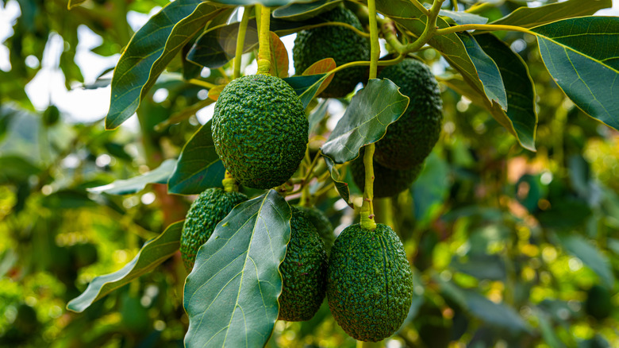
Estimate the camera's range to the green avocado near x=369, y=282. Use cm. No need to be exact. 50 centimetres.
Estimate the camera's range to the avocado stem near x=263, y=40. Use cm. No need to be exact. 52 centimetres.
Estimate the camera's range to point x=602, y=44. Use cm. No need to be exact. 52 centimetres.
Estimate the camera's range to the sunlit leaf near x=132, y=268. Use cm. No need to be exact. 57 centimetres.
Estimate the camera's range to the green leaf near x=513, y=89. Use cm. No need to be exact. 61 centimetres.
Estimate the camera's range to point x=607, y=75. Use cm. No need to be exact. 51 centimetres.
